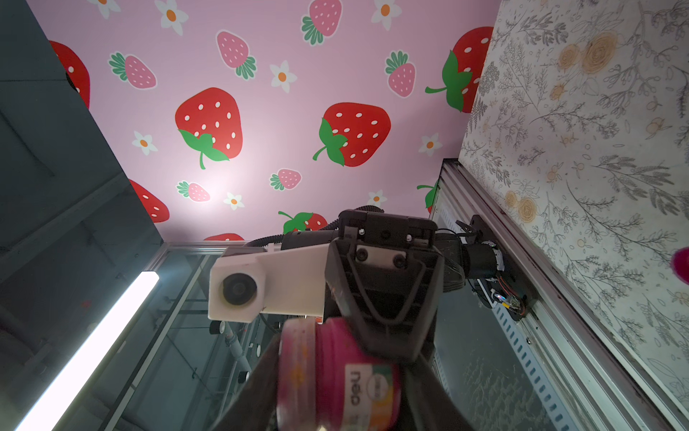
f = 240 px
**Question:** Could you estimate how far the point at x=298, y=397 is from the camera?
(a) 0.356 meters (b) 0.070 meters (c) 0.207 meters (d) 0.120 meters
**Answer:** (b) 0.070 meters

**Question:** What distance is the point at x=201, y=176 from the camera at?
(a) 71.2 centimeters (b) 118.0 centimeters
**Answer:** (a) 71.2 centimeters

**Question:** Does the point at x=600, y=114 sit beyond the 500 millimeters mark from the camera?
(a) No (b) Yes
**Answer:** (a) No

